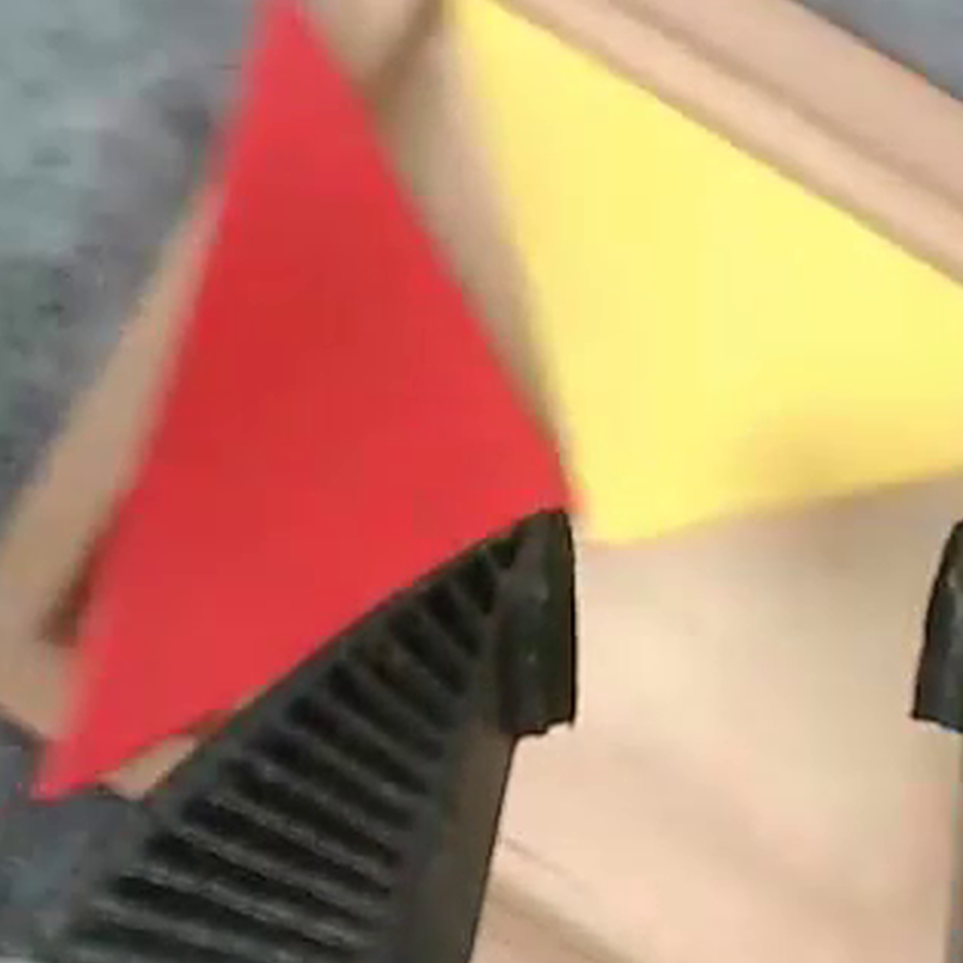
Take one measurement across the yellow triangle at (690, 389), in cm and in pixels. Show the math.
Actual size ≈ 5.0 cm
Endpoints: (598, 540), (811, 193)
Size in the image = √((811 − 598)² + (540 − 193)²) = 407 px
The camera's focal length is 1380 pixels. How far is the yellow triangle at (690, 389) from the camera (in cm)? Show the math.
Depth = focal length × actual size ÷ size in the image = 1380 × 5.0 ÷ 407 = 17.0 cm
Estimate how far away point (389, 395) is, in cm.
17.2
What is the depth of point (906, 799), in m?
0.169
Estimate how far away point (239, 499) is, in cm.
17.1
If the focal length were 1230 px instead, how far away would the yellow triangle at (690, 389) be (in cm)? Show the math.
Depth = focal length × actual size ÷ size in the image = 1230 × 5.0 ÷ 407 = 15.1 cm
